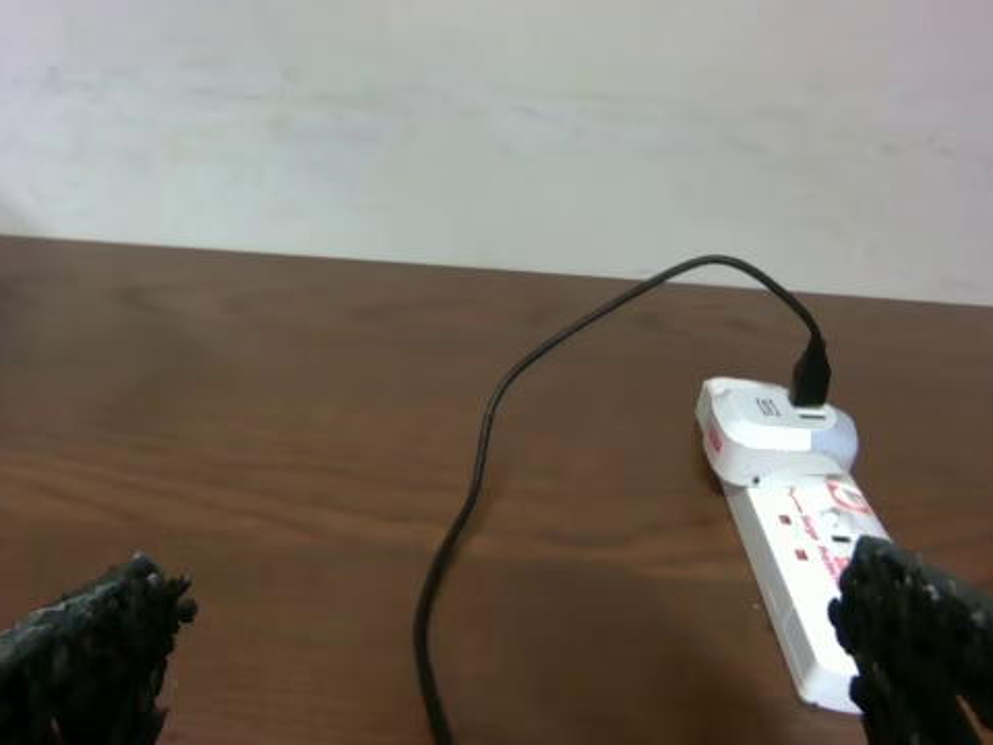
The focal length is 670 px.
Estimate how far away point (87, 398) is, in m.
0.416
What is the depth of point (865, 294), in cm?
60.4
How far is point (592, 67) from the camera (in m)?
0.524
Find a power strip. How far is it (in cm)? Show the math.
Location: (803, 514)
Edge pixels: (751, 559), (872, 512)
Size in pixels = √((872 − 751)² + (559 − 512)²) = 130 px
Real size ≈ 6.4 cm
Depth = focal length × real size ÷ size in pixels = 670 × 6.4 ÷ 130 = 33.0 cm
